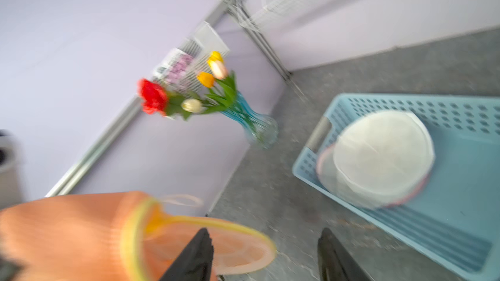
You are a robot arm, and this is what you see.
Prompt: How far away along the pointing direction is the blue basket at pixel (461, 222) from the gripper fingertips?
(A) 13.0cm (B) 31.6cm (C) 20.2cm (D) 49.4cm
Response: (A)

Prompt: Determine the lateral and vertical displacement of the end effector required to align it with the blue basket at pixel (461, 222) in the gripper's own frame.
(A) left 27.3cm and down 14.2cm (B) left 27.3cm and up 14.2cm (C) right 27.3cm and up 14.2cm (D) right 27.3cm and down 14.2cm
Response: (D)

